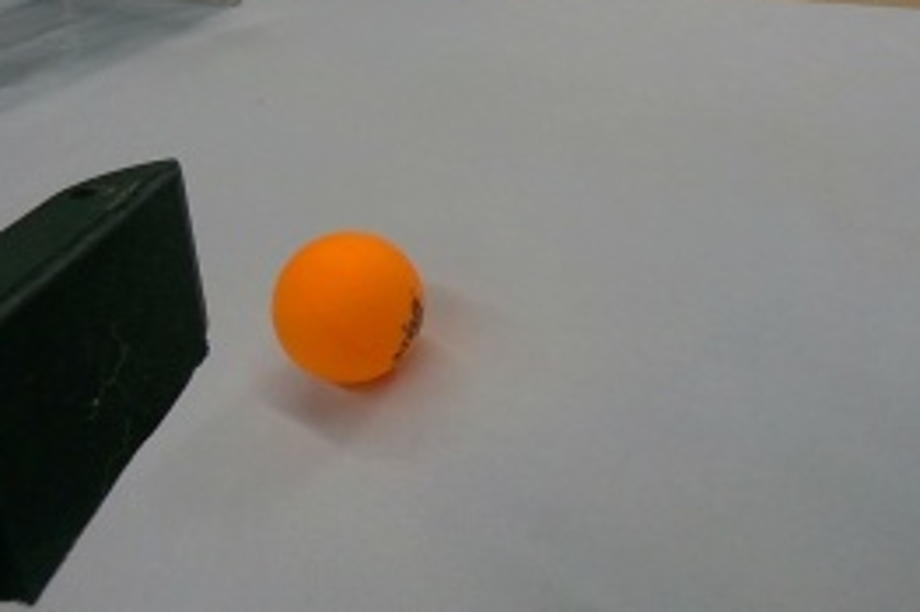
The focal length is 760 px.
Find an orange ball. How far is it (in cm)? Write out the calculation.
Location: (348, 288)
Endpoints: (314, 371), (380, 239)
Apparent size = √((380 − 314)² + (371 − 239)²) = 148 px
Physical size ≈ 3.7 cm
Depth = focal length × physical size ÷ apparent size = 760 × 3.7 ÷ 148 = 19.0 cm
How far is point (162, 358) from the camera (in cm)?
8.0
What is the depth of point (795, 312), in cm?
20.9
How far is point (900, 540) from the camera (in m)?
0.150
